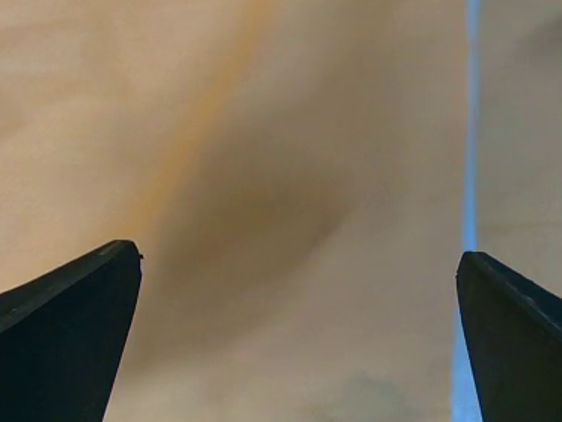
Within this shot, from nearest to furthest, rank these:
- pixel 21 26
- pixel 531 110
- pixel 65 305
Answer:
1. pixel 65 305
2. pixel 21 26
3. pixel 531 110

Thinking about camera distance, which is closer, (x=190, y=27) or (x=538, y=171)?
(x=190, y=27)

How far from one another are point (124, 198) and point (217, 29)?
67mm

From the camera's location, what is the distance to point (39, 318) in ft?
0.340

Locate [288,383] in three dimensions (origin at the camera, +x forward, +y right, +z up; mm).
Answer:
(223, 3, -64)

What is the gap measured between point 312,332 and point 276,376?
0.069ft

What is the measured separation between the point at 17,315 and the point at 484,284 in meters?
0.089

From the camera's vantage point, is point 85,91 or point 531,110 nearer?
point 85,91

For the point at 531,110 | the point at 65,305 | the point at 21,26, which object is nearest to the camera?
the point at 65,305

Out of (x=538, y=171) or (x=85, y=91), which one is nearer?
(x=85, y=91)

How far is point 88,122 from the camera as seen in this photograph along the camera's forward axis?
0.673 ft

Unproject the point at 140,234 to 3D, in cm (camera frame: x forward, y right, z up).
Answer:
(21.1, -4.9, -0.8)

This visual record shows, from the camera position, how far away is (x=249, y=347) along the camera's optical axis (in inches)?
8.66

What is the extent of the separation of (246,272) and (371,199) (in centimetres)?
5.3

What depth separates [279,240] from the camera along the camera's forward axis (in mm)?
217

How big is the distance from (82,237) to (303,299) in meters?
0.081

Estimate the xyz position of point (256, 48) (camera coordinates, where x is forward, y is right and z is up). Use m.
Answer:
(0.204, -0.008, 0.056)

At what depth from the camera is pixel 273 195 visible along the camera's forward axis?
0.696 feet

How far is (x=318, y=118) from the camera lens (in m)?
0.209

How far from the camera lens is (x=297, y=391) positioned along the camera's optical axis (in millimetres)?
223

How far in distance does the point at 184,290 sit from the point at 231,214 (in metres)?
0.032

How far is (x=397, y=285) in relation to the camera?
22.6cm

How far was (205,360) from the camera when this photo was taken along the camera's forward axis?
219 mm
